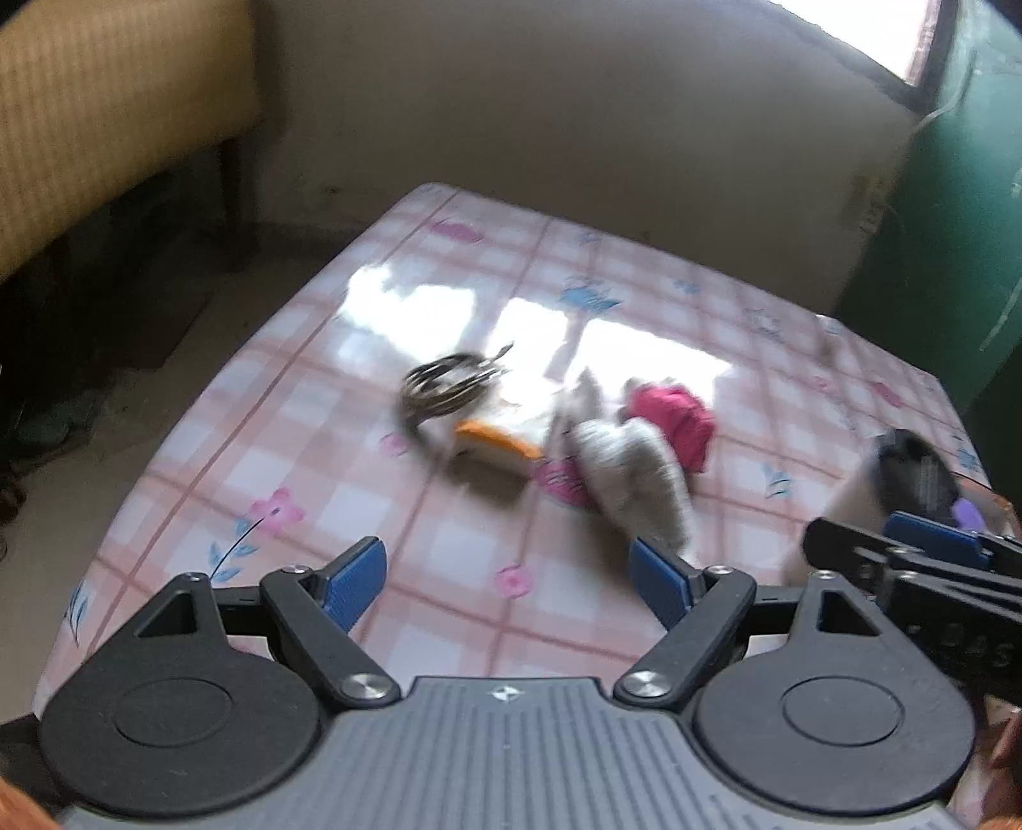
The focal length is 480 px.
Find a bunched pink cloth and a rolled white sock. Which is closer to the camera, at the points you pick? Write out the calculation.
Bunched pink cloth: pixel (674, 419), depth ≈ 29.5 cm
Rolled white sock: pixel (630, 479), depth ≈ 25.1 cm
Depths: 25.1 < 29.5
Closer to the camera: rolled white sock
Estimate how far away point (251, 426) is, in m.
0.258
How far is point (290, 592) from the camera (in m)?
0.086
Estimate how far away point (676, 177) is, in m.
0.898
